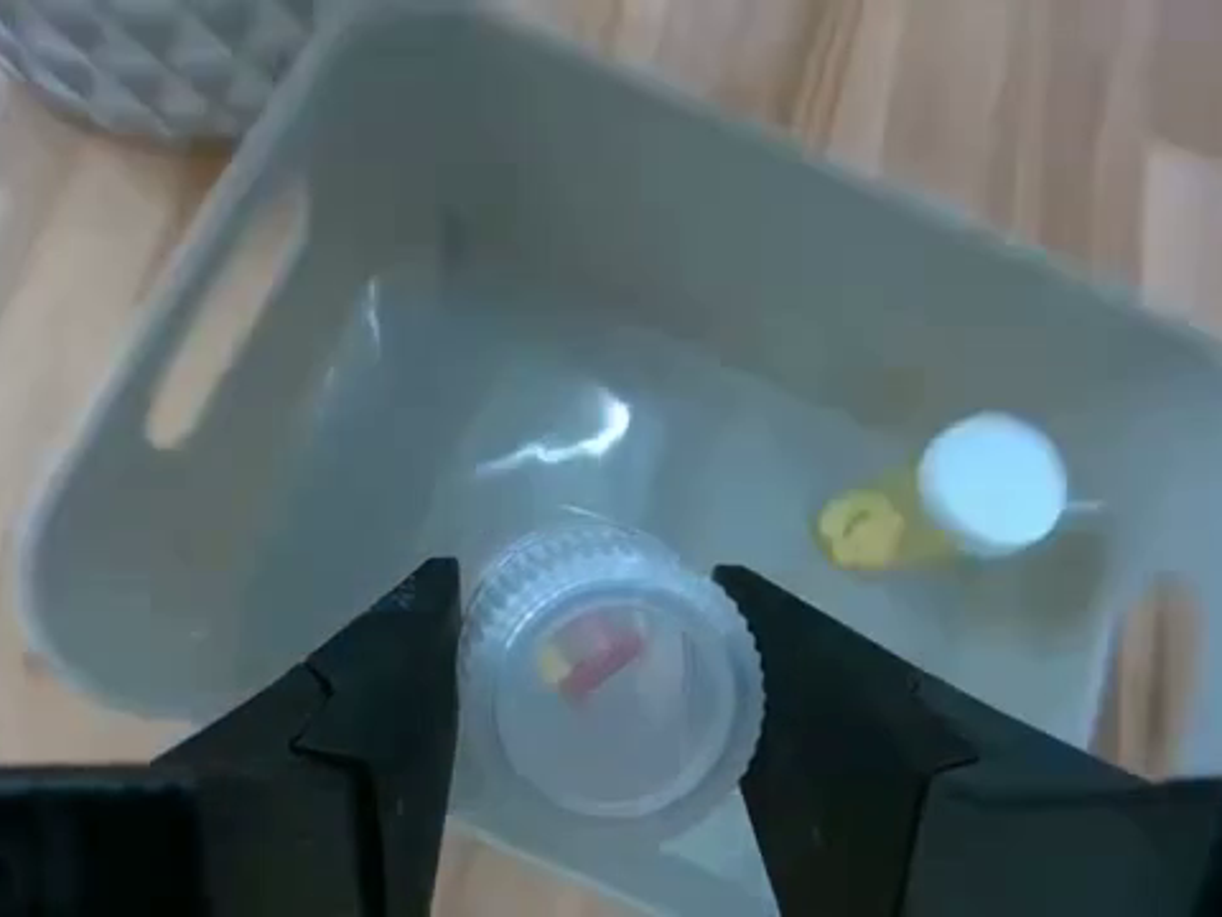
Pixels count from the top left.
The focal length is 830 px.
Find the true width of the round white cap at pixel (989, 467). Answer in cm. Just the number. 2.8
